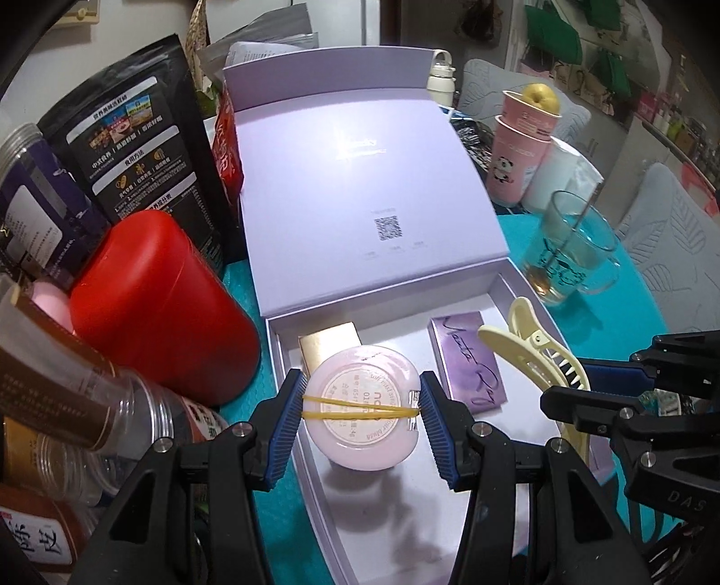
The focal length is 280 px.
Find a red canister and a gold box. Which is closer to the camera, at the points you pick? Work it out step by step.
Red canister: at (157, 306), depth ~ 12.0 cm
Gold box: at (328, 344), depth ~ 19.0 cm
Comparison: 12.0 < 19.0
Closer: red canister
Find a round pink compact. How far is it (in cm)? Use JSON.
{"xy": [364, 432], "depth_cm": 10.3}
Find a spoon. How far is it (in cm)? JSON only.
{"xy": [580, 217], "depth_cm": 21.6}
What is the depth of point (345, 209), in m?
0.210
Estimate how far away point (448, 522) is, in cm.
15.6
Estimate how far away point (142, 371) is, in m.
0.125
